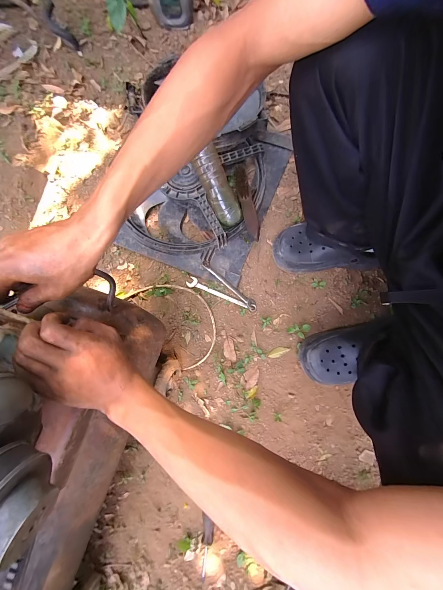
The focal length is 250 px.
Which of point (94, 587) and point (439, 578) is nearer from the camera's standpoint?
point (439, 578)

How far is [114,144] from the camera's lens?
75.0cm

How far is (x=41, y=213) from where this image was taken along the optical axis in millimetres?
715

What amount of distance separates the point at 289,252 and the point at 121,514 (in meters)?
0.69

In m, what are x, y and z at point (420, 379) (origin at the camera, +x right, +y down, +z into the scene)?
(0.203, 0.087, 0.261)

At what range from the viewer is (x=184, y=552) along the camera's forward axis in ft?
1.76

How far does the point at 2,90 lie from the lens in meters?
0.80

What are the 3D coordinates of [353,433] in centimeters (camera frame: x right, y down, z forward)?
(29.7, 31.2, 57.2)

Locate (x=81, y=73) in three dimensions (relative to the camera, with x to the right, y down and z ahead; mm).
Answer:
(-446, -707, 813)

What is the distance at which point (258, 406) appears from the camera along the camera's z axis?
23.07 inches

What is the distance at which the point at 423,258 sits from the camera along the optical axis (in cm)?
32.8

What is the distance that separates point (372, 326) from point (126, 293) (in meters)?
0.58

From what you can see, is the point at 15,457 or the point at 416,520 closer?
the point at 416,520

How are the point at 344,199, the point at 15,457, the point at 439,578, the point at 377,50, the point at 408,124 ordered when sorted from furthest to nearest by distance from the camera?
the point at 344,199, the point at 408,124, the point at 377,50, the point at 15,457, the point at 439,578

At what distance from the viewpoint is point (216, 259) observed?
0.65 meters

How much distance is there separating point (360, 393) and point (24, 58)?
131.1 cm

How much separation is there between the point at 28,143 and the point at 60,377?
0.83 metres

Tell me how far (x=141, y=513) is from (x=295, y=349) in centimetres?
49.7

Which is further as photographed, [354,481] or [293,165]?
[293,165]

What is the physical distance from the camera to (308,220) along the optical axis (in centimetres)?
53.0

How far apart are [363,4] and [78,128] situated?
0.83 metres

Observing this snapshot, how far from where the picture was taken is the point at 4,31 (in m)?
0.85

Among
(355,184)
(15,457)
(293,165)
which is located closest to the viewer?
(15,457)
